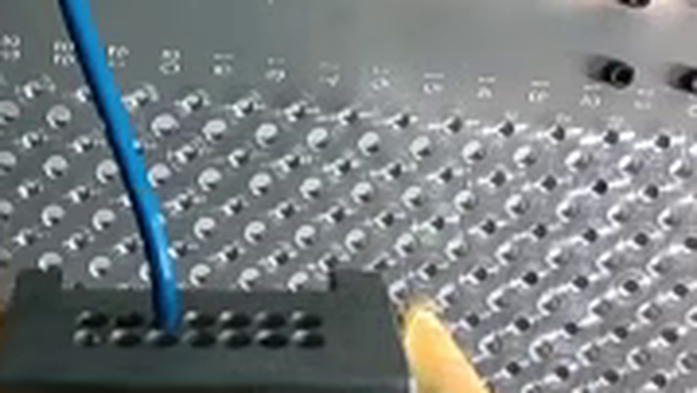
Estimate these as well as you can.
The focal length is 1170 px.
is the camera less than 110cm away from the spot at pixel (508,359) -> Yes
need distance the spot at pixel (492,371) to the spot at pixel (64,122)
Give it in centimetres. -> Around 20.2cm, point to point.
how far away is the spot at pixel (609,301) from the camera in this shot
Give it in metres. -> Maybe 0.492m.
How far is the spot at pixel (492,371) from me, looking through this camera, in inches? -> About 19.5in from the camera.
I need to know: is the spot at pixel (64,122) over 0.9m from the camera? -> No
